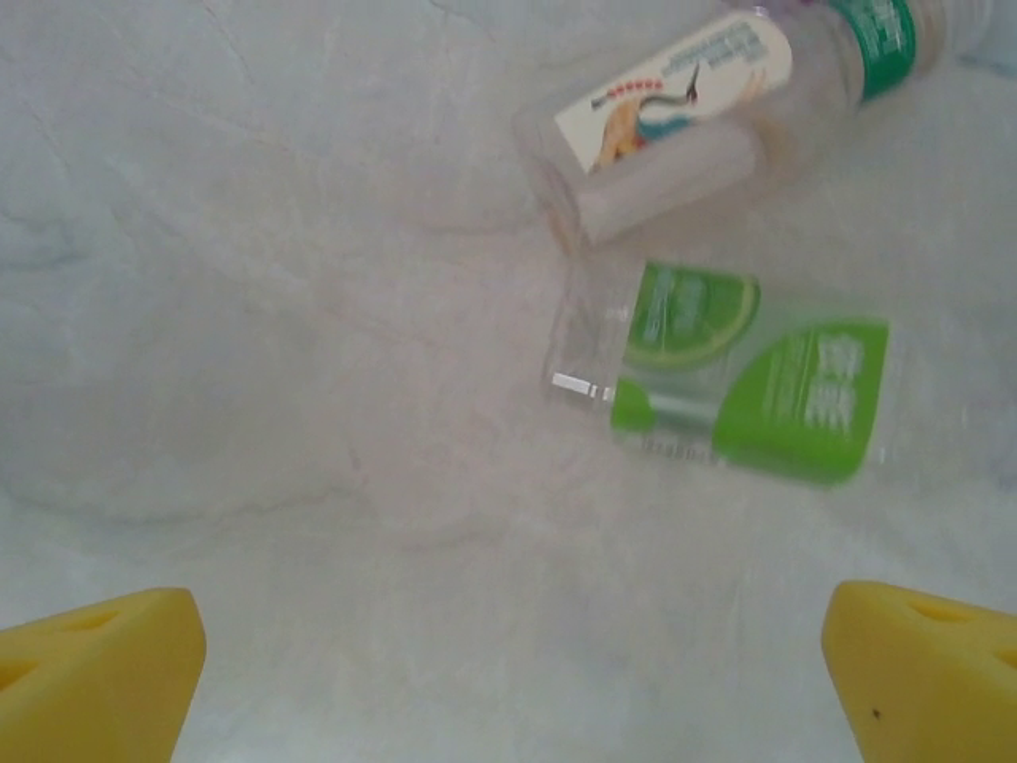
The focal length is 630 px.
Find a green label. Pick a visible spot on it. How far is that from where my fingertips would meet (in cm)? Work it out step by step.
Where the fingertips would meet: pixel (511, 619), depth ≈ 9.3 cm
Green label: pixel (749, 395), depth ≈ 17.9 cm
Ahead = object depth − fingertip depth = 17.9 − 9.3 = 8.6 cm
Right of the fingertips ≈ 7.0 cm
Down from the fingertips ≈ -3.2 cm
Distance = √(ahead² + right² + down²) = √(8.6² + 7.0² + (-3.2)²) = 11.5 cm
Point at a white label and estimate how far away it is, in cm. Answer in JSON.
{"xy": [684, 88], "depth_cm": 20.2}
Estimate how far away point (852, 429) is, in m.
0.171
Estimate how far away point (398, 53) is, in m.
0.305
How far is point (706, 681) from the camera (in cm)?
21.5
